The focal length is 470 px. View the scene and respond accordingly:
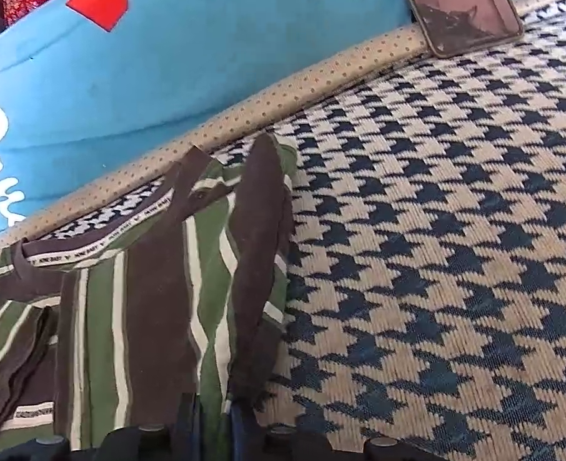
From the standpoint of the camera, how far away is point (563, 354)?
0.447ft

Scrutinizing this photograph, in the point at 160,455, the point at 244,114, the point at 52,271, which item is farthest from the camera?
the point at 244,114

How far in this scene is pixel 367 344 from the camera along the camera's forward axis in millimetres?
175

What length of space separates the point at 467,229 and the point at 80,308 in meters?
0.212

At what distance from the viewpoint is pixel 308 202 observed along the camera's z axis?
9.86 inches

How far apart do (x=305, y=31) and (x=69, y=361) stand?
29.1 cm

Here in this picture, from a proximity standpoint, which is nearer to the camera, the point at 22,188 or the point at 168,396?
the point at 168,396

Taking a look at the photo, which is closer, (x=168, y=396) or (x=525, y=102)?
(x=168, y=396)

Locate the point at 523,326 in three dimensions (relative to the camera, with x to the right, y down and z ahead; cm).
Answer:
(8.9, 3.1, 15.1)

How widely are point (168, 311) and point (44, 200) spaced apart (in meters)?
0.247

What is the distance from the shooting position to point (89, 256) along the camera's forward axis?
302mm

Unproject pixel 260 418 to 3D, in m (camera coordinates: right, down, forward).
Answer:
(-0.007, 0.072, 0.169)

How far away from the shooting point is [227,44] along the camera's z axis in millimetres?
349

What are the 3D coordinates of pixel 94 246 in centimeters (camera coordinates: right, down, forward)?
(-13.1, 0.9, 30.7)

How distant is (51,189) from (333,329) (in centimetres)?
31.7

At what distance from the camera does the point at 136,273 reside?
0.255m

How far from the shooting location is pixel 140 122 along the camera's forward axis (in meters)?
0.369

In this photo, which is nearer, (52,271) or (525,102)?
(525,102)

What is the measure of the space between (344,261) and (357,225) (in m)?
0.022

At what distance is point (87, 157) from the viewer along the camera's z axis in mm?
379

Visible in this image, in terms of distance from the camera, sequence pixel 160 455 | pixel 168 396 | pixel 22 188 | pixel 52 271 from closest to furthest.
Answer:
pixel 160 455, pixel 168 396, pixel 52 271, pixel 22 188

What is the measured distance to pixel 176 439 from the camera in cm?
8.9

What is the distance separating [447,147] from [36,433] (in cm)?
26.5
